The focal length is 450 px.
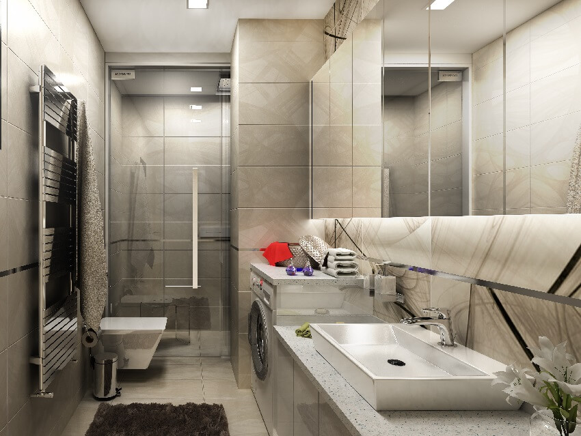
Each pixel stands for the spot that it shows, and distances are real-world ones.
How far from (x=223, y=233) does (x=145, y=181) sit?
0.85 meters

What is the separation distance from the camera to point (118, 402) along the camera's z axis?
3.21 metres

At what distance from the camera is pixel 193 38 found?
3.76 meters

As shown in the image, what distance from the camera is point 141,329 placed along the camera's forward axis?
351cm

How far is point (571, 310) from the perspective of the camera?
1.10 m

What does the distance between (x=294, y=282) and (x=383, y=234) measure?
56cm

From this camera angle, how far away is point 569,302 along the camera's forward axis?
43.4 inches

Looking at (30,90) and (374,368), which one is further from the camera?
(30,90)

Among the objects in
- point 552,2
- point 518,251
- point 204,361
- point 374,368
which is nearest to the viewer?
point 552,2

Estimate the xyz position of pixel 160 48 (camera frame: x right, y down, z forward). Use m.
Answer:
(-1.14, -1.49, 3.97)

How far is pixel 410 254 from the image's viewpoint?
2.01 meters

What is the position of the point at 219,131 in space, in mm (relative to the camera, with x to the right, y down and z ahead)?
(-665, -809, 4211)

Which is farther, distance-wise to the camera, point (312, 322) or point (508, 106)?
point (312, 322)

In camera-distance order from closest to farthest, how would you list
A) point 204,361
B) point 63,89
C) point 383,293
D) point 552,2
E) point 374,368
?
point 552,2, point 374,368, point 383,293, point 63,89, point 204,361

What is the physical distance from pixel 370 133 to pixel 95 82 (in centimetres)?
250

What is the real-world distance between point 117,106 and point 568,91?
12.6ft

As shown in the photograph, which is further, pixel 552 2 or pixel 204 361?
pixel 204 361

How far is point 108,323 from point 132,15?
96.2 inches

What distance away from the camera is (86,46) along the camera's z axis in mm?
3359

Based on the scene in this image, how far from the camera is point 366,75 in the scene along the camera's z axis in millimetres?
2301

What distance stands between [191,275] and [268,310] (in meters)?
1.73

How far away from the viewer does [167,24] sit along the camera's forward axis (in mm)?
3496

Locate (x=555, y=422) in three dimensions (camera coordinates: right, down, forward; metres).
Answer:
(0.50, 0.39, 0.85)
